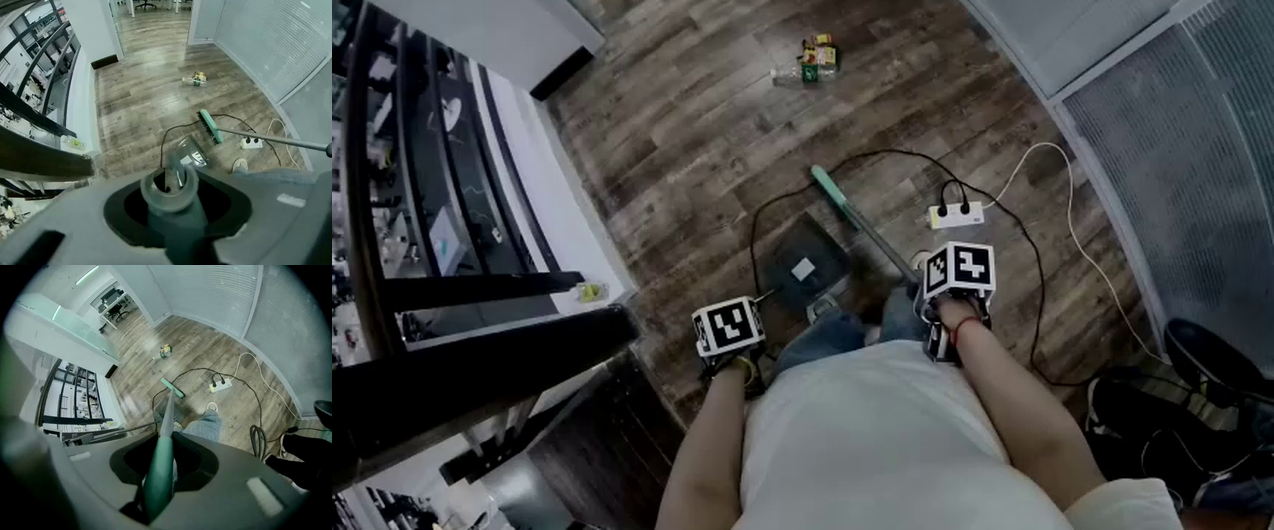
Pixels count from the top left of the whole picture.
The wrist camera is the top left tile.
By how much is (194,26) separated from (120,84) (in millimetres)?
1149

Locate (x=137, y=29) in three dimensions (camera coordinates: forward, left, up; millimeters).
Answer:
(1335, 523, 1765)

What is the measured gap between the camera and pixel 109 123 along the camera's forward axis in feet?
2.59

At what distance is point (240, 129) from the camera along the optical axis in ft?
2.54

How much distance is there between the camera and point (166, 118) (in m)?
0.81

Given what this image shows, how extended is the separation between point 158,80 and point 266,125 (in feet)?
3.67

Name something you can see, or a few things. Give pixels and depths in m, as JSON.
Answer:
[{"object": "trash", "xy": [197, 79], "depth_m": 0.910}, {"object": "dustpan", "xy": [190, 153], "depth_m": 0.698}]

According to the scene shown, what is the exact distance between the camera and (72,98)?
0.75 meters

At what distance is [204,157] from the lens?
2.318ft

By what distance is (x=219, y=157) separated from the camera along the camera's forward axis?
0.71m

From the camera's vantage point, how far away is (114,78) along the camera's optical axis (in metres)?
0.94

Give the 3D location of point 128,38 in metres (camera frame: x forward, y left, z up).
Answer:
(1.217, 0.595, 1.397)

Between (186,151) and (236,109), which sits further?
(236,109)

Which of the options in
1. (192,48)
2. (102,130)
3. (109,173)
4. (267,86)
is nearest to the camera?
(109,173)

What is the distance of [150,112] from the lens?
2.694 feet

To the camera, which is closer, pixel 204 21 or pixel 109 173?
pixel 109 173

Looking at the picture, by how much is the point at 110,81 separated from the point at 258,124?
147.2 centimetres

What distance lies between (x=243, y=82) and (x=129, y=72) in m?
1.25
